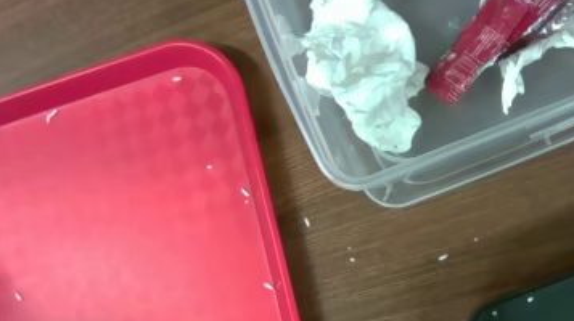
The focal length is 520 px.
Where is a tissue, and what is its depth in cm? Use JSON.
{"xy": [364, 73], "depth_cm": 29.4}
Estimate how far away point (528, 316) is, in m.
0.317
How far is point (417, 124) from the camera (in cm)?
31.4
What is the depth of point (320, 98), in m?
0.319
